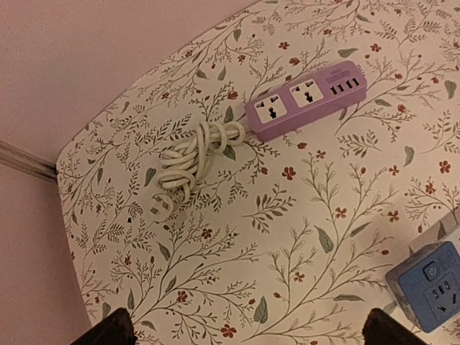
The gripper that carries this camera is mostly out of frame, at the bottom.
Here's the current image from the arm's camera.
> How deep is the blue cube socket located at (431, 284) relative to the fingertips, in the gripper's pointing direction (inches)? Tell me briefly.
Around 2.6 inches to go.
> Determine whether the purple power strip located at (338, 87) is positioned to the right of the gripper in the frame.
Yep.
> Report the distance the purple power strip located at (338, 87) lies ahead of the fingertips along the gripper's heading. Measure in inches. Tell me briefly.
10.8 inches.
> Relative to the hand, does the blue cube socket located at (431, 284) fall on the left or right? Answer in a sentence.
The answer is right.
